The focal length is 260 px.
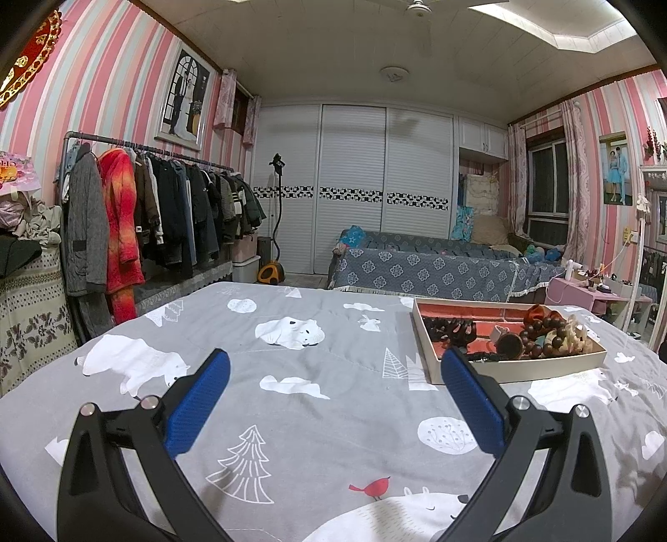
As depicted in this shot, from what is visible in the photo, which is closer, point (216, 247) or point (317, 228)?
point (216, 247)

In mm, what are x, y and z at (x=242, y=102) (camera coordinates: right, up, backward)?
(-1318, 2477, -2936)

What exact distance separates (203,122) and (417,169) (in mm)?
2826

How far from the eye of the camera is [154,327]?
33.6 centimetres

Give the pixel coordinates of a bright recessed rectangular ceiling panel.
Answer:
[575, 24]

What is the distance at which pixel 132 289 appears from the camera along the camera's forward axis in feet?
3.349

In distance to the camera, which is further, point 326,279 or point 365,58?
point 326,279

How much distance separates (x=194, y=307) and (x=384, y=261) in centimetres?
129.6

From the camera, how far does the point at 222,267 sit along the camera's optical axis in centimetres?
239.7

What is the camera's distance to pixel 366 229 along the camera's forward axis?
353.4cm

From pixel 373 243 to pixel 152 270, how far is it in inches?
91.52

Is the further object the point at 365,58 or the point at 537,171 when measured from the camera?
the point at 537,171

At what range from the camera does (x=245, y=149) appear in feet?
10.910

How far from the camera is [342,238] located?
9.403 ft

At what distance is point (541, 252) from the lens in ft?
7.423

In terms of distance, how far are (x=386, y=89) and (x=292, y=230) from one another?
7.977ft

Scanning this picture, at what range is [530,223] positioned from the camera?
285.5 cm

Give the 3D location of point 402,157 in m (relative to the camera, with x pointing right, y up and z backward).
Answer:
(0.972, 1.636, -3.272)
